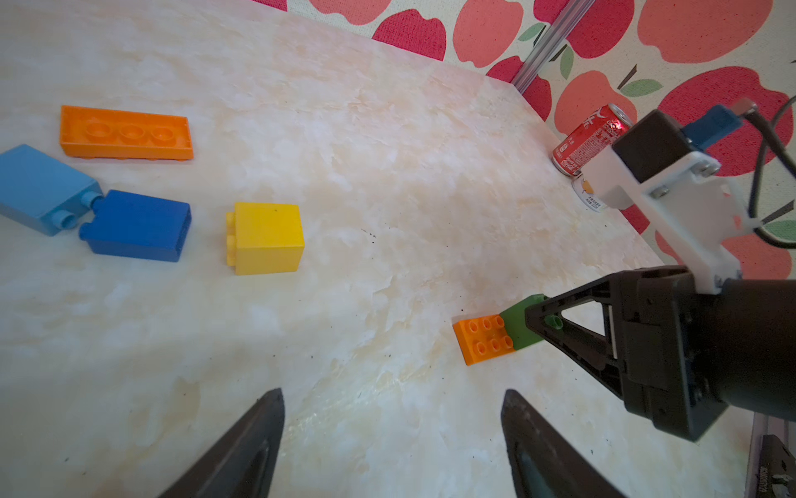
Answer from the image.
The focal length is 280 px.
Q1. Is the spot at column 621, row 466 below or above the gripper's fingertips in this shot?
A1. below

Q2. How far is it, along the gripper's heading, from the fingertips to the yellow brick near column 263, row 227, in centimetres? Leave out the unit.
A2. 9.4

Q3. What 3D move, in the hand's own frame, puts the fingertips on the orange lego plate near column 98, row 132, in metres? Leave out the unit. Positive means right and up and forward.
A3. (-0.189, 0.067, 0.127)

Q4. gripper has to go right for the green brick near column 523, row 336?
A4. yes

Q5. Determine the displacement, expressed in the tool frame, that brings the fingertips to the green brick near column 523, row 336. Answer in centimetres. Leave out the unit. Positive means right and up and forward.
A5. (10.5, -7.5, 10.5)

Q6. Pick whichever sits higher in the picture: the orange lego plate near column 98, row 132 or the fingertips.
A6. the orange lego plate near column 98, row 132

